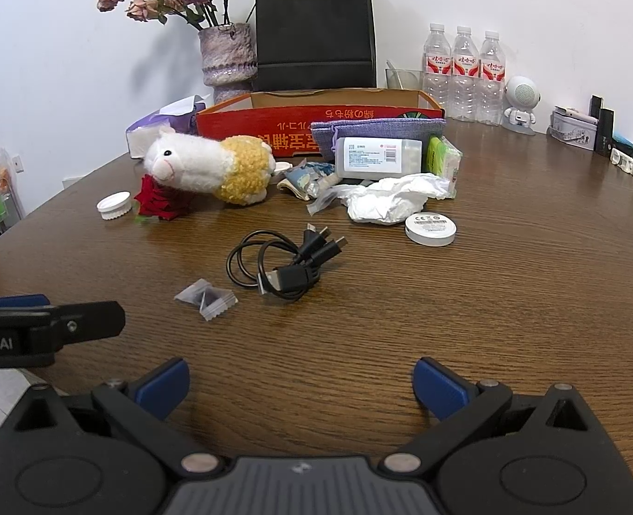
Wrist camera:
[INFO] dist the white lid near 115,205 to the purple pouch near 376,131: 28.7 cm
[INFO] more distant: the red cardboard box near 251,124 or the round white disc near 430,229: The red cardboard box
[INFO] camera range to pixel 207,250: 25.9 cm
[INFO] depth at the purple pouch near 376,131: 33.9 cm
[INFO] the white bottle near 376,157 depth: 31.0 cm
